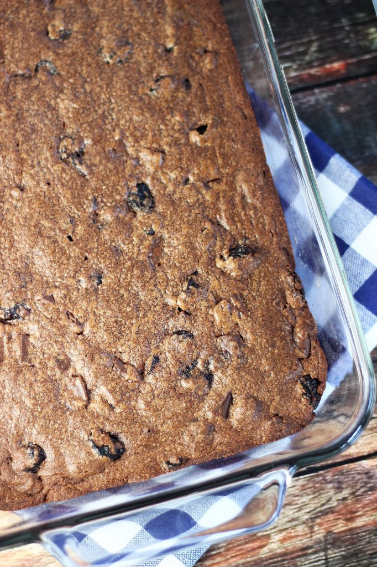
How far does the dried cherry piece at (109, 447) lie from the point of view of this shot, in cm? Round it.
32

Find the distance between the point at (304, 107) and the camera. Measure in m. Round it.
0.40

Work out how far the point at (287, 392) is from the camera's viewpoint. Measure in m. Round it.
0.33

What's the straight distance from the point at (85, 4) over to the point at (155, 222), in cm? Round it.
10

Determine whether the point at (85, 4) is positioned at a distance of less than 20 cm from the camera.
no

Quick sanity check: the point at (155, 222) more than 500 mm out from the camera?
no

